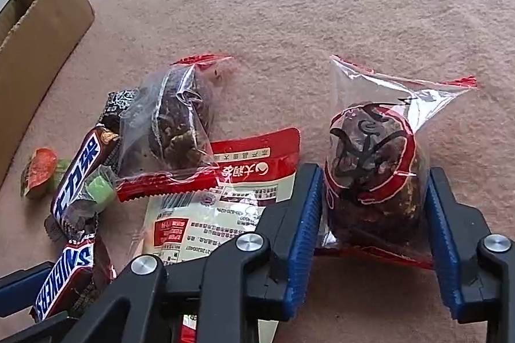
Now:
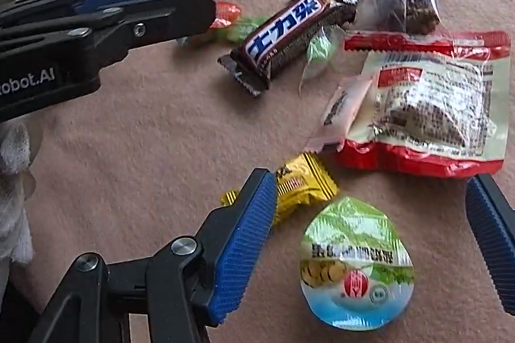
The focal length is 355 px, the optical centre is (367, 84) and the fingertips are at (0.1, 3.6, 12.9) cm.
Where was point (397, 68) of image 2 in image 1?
[166, 219]
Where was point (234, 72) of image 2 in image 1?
[54, 237]
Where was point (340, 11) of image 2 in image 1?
[116, 149]
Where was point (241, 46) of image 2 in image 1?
[52, 209]
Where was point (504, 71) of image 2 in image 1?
[286, 194]
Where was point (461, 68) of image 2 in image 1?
[237, 203]
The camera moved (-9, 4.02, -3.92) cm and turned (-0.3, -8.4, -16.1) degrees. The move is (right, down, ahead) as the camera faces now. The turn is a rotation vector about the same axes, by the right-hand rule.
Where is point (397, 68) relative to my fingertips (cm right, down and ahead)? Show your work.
In image 1: (166, 219)
Lens distortion: too large to triangulate
Depth ≈ 17.1 cm
Right of the camera = (x - centre x) × depth / focal length = (397 - 367) × 17.1 / 355 = 1.4 cm
Down from the camera = (y - centre y) × depth / focal length = (68 - 84) × 17.1 / 355 = -0.8 cm
Offset = (right, down, depth) - fingertips = (1.4, -0.8, 17.1) - (0.1, 3.6, 12.9) = (1.3, -4.4, 4.2) cm
Would closing now pinch that exact spot? no
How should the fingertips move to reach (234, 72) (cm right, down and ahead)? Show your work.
In image 1: (54, 237)
Lens distortion: too large to triangulate
Depth ≈ 17.8 cm
Right of the camera ≈ -7.1 cm
Down from the camera ≈ -0.6 cm
Offset = (right, down, depth) - fingertips = (-7.1, -0.6, 17.8) - (0.1, 3.6, 12.9) = (-7.2, -4.2, 4.9) cm
Would closing now pinch that exact spot? no
